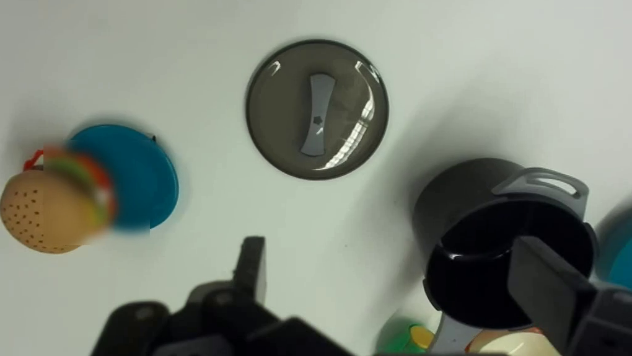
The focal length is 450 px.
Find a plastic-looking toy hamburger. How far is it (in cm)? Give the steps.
Pixel: (57, 207)
Endpoints: (20, 241), (97, 164)
Size in pixels = sqrt((97 - 20)**2 + (241 - 164)**2) = 109 px
True size ~ 7.8 cm
Distance = focal length * true size / size in pixels = 450 * 7.8 / 109 = 32.2 cm
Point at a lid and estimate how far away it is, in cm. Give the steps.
Pixel: (316, 95)
Endpoints: (246, 110), (388, 110)
Size in pixels = 388 - 246 = 142 px
True size ~ 11.3 cm
Distance = focal length * true size / size in pixels = 450 * 11.3 / 142 = 35.8 cm
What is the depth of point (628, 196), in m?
0.402
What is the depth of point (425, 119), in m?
0.371
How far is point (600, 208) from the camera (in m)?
0.406
